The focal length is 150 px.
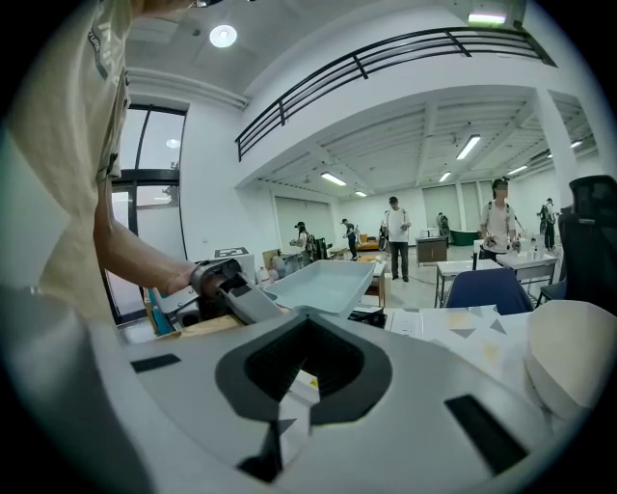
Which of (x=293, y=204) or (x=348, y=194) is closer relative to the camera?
(x=293, y=204)

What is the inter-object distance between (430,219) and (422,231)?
24.60 inches

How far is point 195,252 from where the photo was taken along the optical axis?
7.967 ft

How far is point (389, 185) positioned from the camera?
4.94 metres

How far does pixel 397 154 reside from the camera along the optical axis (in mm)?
2767

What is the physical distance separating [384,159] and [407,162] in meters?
0.76

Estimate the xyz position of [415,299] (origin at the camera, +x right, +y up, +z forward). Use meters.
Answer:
(1.683, -0.887, 1.918)

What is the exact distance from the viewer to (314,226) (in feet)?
16.94

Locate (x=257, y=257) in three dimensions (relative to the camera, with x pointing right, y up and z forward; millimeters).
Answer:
(-1249, -335, 3465)

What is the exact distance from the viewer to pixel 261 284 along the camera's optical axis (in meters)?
3.10

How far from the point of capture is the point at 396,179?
14.539 ft

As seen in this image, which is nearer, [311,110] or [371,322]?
[371,322]

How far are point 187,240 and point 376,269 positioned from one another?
3234 mm

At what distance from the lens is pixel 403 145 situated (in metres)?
2.35

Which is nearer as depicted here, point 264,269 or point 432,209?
point 264,269

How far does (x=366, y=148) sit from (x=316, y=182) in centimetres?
205.6

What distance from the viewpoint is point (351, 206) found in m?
5.62
